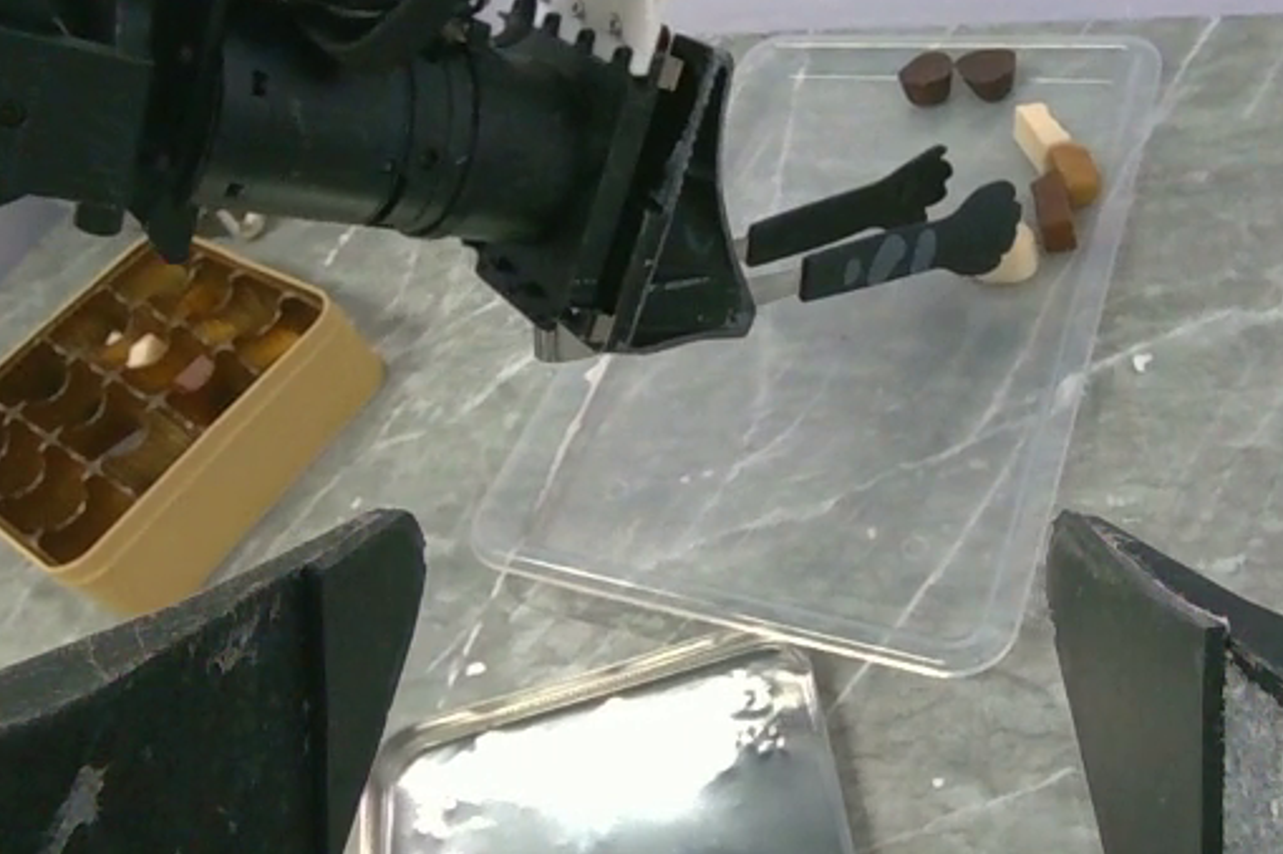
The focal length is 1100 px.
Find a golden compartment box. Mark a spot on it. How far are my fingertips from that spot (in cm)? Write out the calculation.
Where the fingertips would meet: at (731, 538), depth ~ 14.9 cm
Golden compartment box: at (230, 462), depth ~ 52.8 cm
Ahead = object depth - fingertip depth = 52.8 - 14.9 = 37.9 cm
Right of the fingertips ~ -25.8 cm
Down from the fingertips ~ 1.1 cm
Straight-line distance = sqrt(ahead**2 + right**2 + down**2) = sqrt(37.9**2 + (-25.8)**2 + 1.1**2) = 45.9 cm
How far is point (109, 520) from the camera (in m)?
0.52
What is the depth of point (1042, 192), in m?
0.53
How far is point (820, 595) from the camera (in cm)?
44.6
